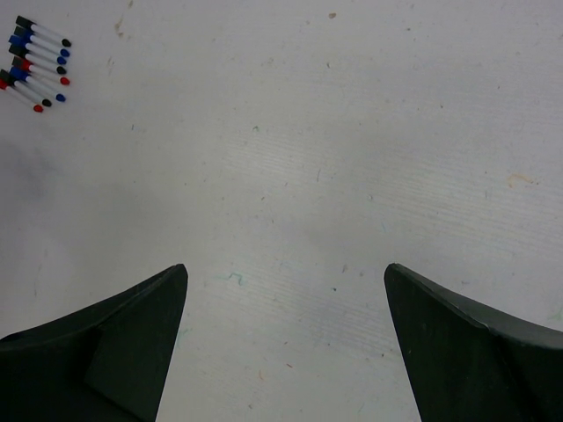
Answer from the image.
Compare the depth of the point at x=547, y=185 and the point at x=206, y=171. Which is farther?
the point at x=206, y=171
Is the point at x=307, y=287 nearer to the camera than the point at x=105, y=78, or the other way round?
the point at x=307, y=287
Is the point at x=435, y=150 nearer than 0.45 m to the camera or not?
yep
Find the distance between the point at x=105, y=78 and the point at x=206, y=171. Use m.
0.194 m
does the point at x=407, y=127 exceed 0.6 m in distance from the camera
nope
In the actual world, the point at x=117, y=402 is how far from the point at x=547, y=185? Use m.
0.293 m
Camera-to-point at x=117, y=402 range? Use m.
0.089 m
